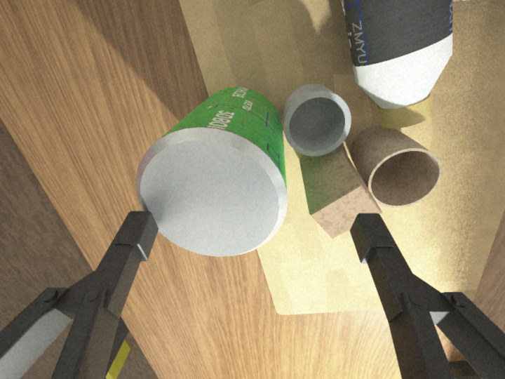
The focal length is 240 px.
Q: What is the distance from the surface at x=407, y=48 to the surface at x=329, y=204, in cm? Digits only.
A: 9.0
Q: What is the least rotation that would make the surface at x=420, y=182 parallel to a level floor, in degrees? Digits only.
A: 89
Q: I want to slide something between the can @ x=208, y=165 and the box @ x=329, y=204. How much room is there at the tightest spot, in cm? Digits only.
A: 2.1
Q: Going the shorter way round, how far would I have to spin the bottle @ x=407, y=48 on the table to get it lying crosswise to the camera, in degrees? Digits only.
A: 68
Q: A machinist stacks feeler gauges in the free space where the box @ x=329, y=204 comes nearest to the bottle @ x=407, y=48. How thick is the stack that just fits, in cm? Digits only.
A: 3.0
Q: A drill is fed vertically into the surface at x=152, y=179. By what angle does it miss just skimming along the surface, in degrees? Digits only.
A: 90
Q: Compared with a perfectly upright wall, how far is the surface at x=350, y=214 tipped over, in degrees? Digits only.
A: 90
